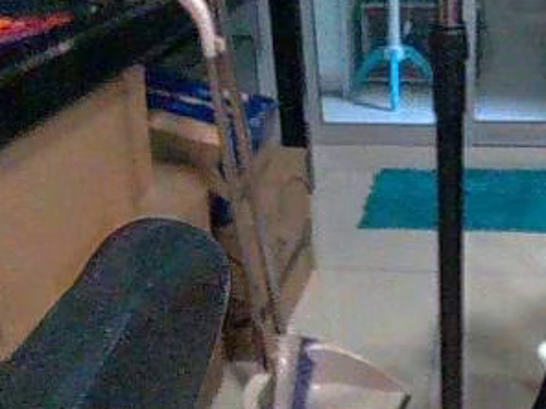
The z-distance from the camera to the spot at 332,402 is 120 centimetres.
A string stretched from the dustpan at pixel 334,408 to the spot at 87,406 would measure 117 centimetres.
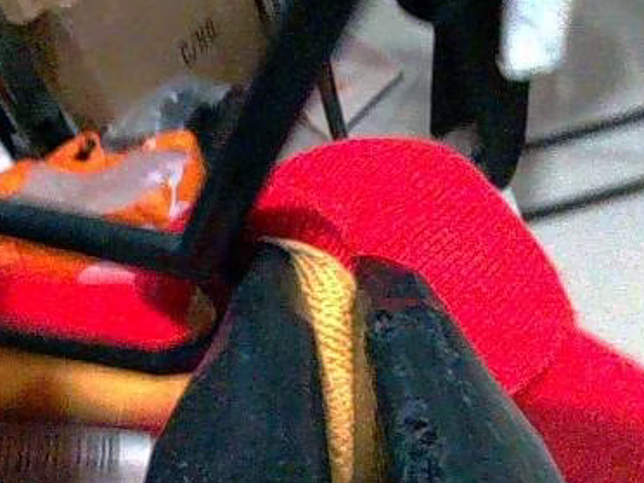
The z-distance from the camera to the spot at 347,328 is 8 centimetres.
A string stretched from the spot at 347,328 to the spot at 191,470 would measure 3 centimetres.
